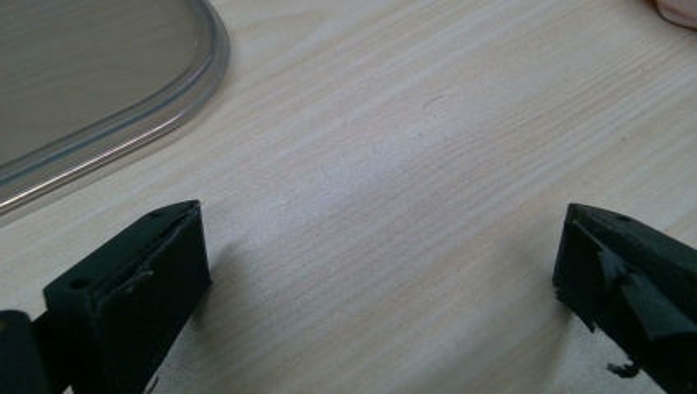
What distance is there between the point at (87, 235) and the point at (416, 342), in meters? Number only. 0.099
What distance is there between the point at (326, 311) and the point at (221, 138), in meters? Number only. 0.067
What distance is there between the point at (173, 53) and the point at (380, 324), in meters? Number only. 0.121
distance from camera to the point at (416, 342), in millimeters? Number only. 92
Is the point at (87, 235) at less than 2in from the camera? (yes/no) No.
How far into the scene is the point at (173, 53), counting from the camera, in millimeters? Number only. 133
